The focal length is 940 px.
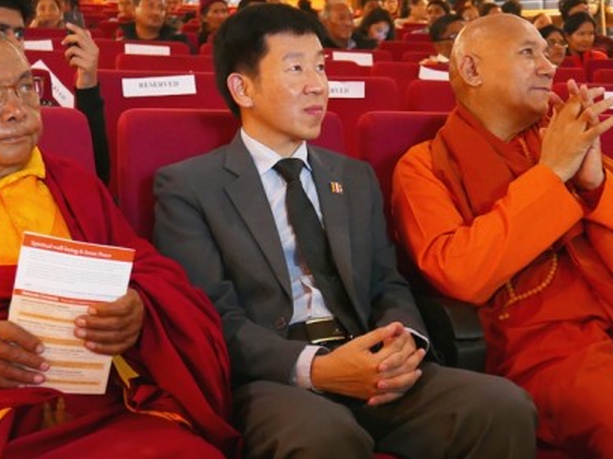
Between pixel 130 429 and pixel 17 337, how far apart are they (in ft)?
0.71

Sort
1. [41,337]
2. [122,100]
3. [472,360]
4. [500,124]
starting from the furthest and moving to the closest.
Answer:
[122,100], [500,124], [472,360], [41,337]

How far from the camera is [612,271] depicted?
181 centimetres

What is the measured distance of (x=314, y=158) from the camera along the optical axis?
6.16 ft

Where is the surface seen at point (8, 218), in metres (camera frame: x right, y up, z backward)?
(-0.50, 0.02, -1.57)

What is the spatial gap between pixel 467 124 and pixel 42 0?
4807 millimetres

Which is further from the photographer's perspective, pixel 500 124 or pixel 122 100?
pixel 122 100

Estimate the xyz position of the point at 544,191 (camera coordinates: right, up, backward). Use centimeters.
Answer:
(45, 7, -176)

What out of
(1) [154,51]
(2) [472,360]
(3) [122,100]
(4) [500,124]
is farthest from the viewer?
(1) [154,51]

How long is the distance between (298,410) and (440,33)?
14.1 feet

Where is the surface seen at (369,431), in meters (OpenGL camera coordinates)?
(0.11, -0.34, -1.58)

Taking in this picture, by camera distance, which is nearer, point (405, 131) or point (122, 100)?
point (405, 131)

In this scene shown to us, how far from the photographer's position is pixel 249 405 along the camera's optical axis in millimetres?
1521

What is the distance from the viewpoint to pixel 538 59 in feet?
6.59

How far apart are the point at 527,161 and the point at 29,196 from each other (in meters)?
1.00

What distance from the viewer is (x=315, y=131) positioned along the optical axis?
1.84m

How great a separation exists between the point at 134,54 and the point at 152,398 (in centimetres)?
244

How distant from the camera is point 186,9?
1034 centimetres

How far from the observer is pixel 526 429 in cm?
149

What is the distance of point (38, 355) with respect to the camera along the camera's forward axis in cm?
138

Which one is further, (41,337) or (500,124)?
(500,124)

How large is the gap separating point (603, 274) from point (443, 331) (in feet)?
1.20

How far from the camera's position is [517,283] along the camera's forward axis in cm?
184
